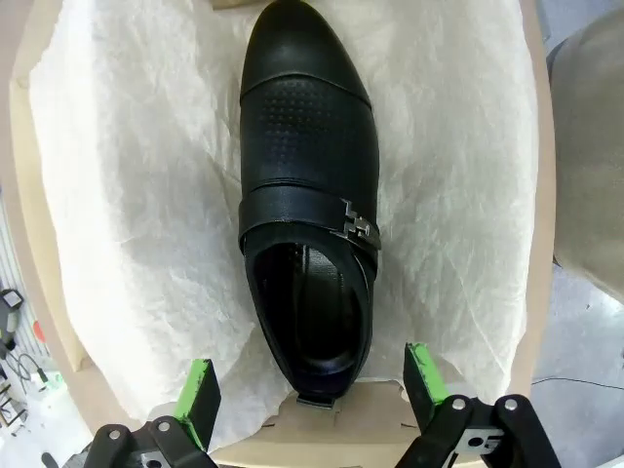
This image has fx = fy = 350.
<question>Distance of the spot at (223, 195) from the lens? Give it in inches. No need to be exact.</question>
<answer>9 in.</answer>
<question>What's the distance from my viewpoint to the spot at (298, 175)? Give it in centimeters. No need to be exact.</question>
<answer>19 cm.</answer>
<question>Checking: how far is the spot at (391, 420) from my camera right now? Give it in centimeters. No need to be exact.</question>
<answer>24 cm.</answer>
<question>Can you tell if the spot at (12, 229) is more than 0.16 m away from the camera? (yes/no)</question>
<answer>Yes.</answer>
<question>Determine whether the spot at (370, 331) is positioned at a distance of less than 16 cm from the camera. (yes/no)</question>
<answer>No.</answer>
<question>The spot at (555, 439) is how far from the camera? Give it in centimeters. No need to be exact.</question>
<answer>130 cm.</answer>
